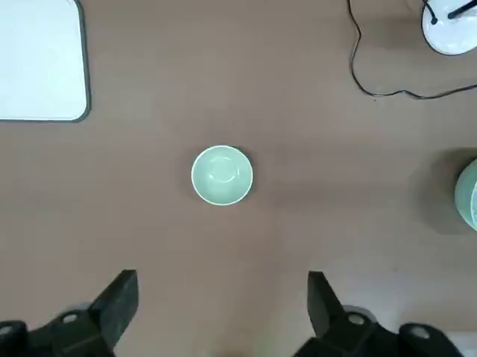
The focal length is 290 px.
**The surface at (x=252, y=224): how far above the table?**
Its height is 0.0 inches.

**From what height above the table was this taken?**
It's 24.2 inches up.

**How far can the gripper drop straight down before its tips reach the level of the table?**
I'd estimate 18.5 inches.

